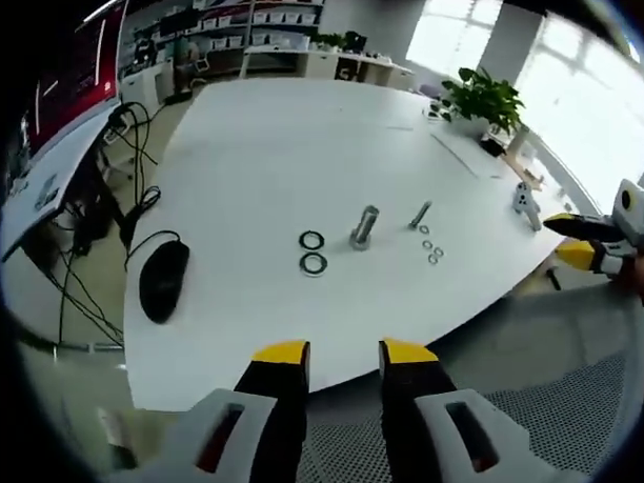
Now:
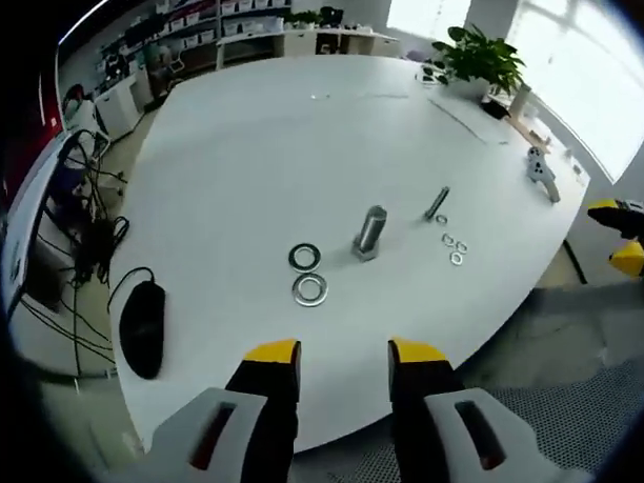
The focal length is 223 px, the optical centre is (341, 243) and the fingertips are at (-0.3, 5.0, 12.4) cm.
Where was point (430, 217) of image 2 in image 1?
[415, 225]
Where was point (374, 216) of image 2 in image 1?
[368, 212]
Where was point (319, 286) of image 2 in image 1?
[321, 262]
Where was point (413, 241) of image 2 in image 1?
[399, 242]
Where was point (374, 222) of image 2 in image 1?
[368, 217]
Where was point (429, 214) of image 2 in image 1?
[414, 223]
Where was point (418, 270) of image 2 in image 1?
[400, 264]
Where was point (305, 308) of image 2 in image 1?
[309, 277]
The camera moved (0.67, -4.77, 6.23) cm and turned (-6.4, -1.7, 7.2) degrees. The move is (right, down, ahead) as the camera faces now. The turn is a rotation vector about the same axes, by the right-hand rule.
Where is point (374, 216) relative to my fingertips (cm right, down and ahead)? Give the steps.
Match in image 1: (368, 212)
Lens distortion: small
Corrected for the turn = (368, 212) rotated by (6.4, 1.7, -7.2) degrees = (370, 182)
Shift in y = 182 - 216 = -34 px
Pixels from centre = 182 - 243 = -61 px
Depth = (focal length · move down - pixels from centre · move ahead) / shift = (223 · (-4.77) - (-61) · 6.23) / (-34) = (-1063.71 - (-380.03)) / (-34) = -683.68 / (-34) = 20.1 cm
Right of the camera = (x - centre x) · depth / focal length = (374 - 341) · 20.1 / 223 = 3.0 cm
Down from the camera = (y - centre y) · depth / focal length = (216 - 243) · 20.1 / 223 = -2.4 cm
Offset = (right, down, depth) - fingertips = (3.0, -2.4, 20.1) - (-0.3, 5.0, 12.4) = (3.3, -7.4, 7.7) cm
Between the fingers? no
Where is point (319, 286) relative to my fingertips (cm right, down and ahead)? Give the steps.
Match in image 1: (321, 262)
Lens distortion: small
Corrected for the turn = (321, 262) rotated by (6.4, 1.7, -7.2) degrees = (329, 239)
Shift in y = 239 - 286 = -47 px
Pixels from centre = 239 - 243 = -4 px
Depth = (focal length · move down - pixels from centre · move ahead) / shift = (223 · (-4.77) - (-4) · 6.23) / (-47) = (-1063.71 - (-24.92)) / (-47) = -1038.79 / (-47) = 22.1 cm
Right of the camera = (x - centre x) · depth / focal length = (319 - 341) · 22.1 / 223 = -2.2 cm
Down from the camera = (y - centre y) · depth / focal length = (286 - 243) · 22.1 / 223 = 4.3 cm
Offset = (right, down, depth) - fingertips = (-2.2, 4.3, 22.1) - (-0.3, 5.0, 12.4) = (-1.9, -0.7, 9.7) cm
Between the fingers? no
